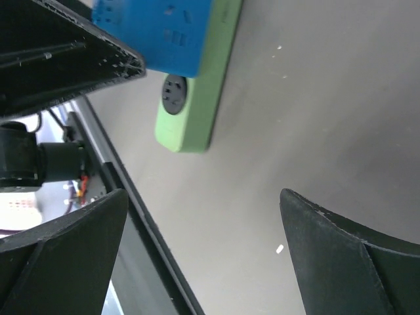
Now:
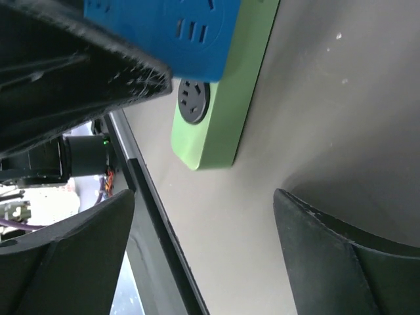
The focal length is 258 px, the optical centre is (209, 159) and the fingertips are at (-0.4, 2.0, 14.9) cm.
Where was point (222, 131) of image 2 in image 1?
[199, 121]
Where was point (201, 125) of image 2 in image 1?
[181, 114]
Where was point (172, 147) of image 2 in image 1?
[155, 135]
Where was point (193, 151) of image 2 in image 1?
[174, 136]
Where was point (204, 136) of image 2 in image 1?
[184, 123]
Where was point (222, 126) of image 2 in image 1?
[198, 115]
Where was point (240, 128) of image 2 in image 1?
[211, 118]
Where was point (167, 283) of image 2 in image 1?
[146, 272]
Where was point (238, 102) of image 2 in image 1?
[211, 98]
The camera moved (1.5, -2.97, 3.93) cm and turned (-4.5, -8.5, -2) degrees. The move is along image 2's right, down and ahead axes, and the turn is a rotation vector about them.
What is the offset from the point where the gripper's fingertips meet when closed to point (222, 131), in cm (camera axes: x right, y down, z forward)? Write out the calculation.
Same point in image 1: (199, 121)
Lens distortion: small
Corrected for the turn = (199, 121) rotated by (4.5, 8.5, 2) degrees = (239, 100)
Shift in y = 100 - 131 = -31 px
Pixels from centre = 100 - 159 = -59 px
Depth = (focal length * move down - pixels from centre * move ahead) / shift = (258 * (-2.97) - (-59) * 3.93) / (-31) = (-766.26 - (-231.87)) / (-31) = -534.39 / (-31) = 17.2 cm
Right of the camera = (x - centre x) * depth / focal length = (222 - 209) * 17.2 / 258 = 0.9 cm
Down from the camera = (y - centre y) * depth / focal length = (131 - 159) * 17.2 / 258 = -1.9 cm
Offset = (right, down, depth) - fingertips = (0.9, -1.9, 17.2) - (-0.4, 2.0, 14.9) = (1.3, -3.9, 2.3) cm
Between the fingers? no
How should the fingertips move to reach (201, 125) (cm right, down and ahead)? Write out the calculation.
Same point in image 1: (181, 114)
Lens distortion: small
Corrected for the turn = (181, 114) rotated by (4.5, 8.5, 2) degrees = (221, 93)
Shift in y = 93 - 125 = -32 px
Pixels from centre = 93 - 159 = -66 px
Depth = (focal length * move down - pixels from centre * move ahead) / shift = (258 * (-2.97) - (-66) * 3.93) / (-32) = (-766.26 - (-259.38)) / (-32) = -506.88 / (-32) = 15.8 cm
Right of the camera = (x - centre x) * depth / focal length = (201 - 209) * 15.8 / 258 = -0.5 cm
Down from the camera = (y - centre y) * depth / focal length = (125 - 159) * 15.8 / 258 = -2.1 cm
Offset = (right, down, depth) - fingertips = (-0.5, -2.1, 15.8) - (-0.4, 2.0, 14.9) = (-0.1, -4.1, 0.9) cm
Between the fingers? no
